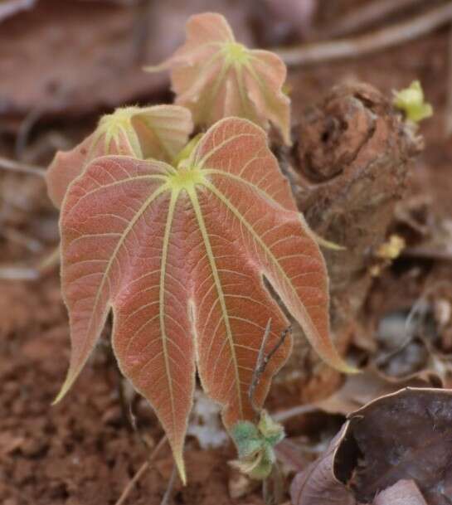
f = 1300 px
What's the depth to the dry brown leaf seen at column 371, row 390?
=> Depth: 0.39 metres.
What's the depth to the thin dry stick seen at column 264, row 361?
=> Depth: 0.33 metres.
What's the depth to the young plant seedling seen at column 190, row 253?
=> Depth: 0.33 metres.
